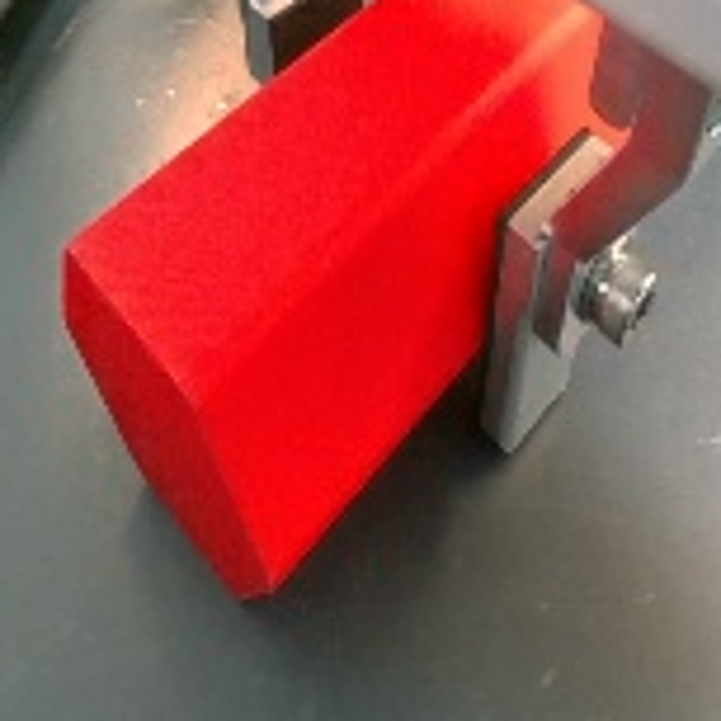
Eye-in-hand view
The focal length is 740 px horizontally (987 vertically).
- Estimate depth: pixel <148, 369>. Measure in cm.
- The camera sees pixel <148, 369> at a depth of 10.6 cm.
- Seen from the camera, which is farther off, pixel <299, 91> or pixel <195, 11>?
- Seen from the camera, of pixel <299, 91> and pixel <195, 11> the further one is pixel <195, 11>.
- Is pixel <186, 68> less than 9.8 cm away from where the picture was taken?
- no
- Tell me the distance between the camera and pixel <285, 591>. Measure in cm.
- The camera sees pixel <285, 591> at a depth of 12.3 cm.
- Pixel <369, 629>: less than 20 cm from camera?
- yes
